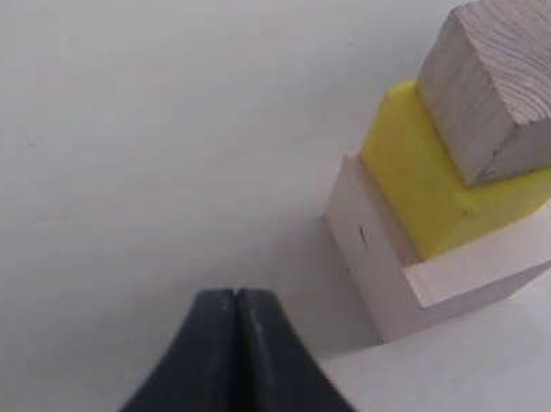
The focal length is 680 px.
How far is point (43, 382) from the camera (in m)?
0.36
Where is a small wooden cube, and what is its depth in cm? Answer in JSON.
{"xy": [529, 75], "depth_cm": 22.3}
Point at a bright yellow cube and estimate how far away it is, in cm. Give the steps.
Pixel: (446, 214)
Endpoints: (362, 147), (530, 213)
Size in pixels = √((530 - 362)² + (213 - 147)²) = 180 px
Actual size ≈ 7.8 cm
Distance = focal length × actual size / size in pixels = 680 × 7.8 / 180 = 29.5 cm
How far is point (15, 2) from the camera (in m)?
0.47
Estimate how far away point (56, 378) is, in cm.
35.7
